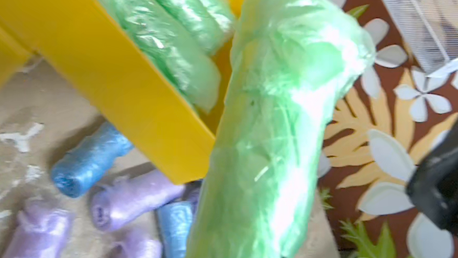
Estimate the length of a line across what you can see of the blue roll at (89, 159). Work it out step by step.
Actual size ≈ 3.6 cm
Opposite edges: (76, 145), (103, 175)
Apparent size = √((103 - 76)² + (175 - 145)²) = 40 px
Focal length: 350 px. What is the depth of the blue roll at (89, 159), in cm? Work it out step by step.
Distance = focal length × actual size / apparent size = 350 × 3.6 / 40 = 31.5 cm
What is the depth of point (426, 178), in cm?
13.0
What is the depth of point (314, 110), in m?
0.100
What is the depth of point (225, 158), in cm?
9.0
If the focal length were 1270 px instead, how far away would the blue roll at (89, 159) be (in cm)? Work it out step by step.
Distance = focal length × actual size / apparent size = 1270 × 3.6 / 40 = 114.3 cm
